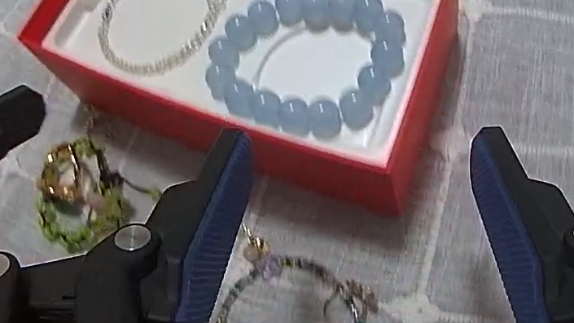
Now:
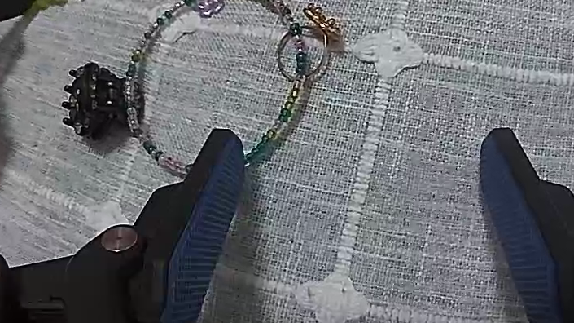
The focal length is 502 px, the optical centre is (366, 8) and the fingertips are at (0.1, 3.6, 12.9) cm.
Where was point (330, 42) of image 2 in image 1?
[367, 304]
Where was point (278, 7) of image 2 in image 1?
[327, 279]
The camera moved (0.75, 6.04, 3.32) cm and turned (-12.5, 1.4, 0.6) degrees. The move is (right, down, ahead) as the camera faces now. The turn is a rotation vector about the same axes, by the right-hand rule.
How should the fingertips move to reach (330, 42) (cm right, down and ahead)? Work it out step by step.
In image 1: (367, 304)
Lens distortion: too large to triangulate
Estimated depth: about 14.9 cm
Right of the camera = (x - centre x) * depth / focal length = (330 - 366) * 14.9 / 502 = -1.1 cm
Down from the camera = (y - centre y) * depth / focal length = (42 - 8) * 14.9 / 502 = 1.0 cm
Offset = (right, down, depth) - fingertips = (-1.1, 1.0, 14.9) - (0.1, 3.6, 12.9) = (-1.2, -2.6, 2.0) cm
Is that point where the fingertips would close? no
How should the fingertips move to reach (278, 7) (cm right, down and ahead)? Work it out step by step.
In image 1: (327, 279)
Lens distortion: too large to triangulate
Estimated depth: about 15.6 cm
Right of the camera = (x - centre x) * depth / focal length = (278 - 366) * 15.6 / 502 = -2.7 cm
Down from the camera = (y - centre y) * depth / focal length = (7 - 8) * 15.6 / 502 = 0.0 cm
Offset = (right, down, depth) - fingertips = (-2.7, 0.0, 15.6) - (0.1, 3.6, 12.9) = (-2.8, -3.6, 2.7) cm
Is that point where the fingertips would close? no
